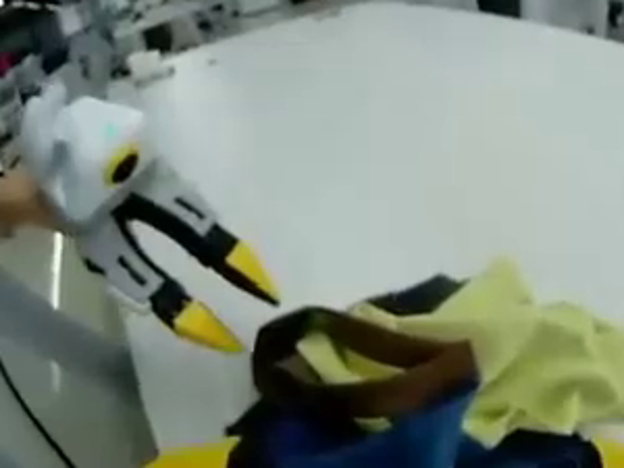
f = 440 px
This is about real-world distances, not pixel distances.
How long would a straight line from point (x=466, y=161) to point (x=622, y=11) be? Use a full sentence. Going straight from point (x=466, y=161) to point (x=622, y=11) covers 379.9 centimetres.
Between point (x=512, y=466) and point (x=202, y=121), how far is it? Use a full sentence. As the crow flies, point (x=202, y=121) to point (x=512, y=466) is 79.2 centimetres.
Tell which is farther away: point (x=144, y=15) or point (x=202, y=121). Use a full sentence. For point (x=144, y=15) versus point (x=202, y=121), the deeper object is point (x=144, y=15).
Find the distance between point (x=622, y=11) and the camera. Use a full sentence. The distance between the camera and point (x=622, y=11) comes out to 276.4 centimetres.
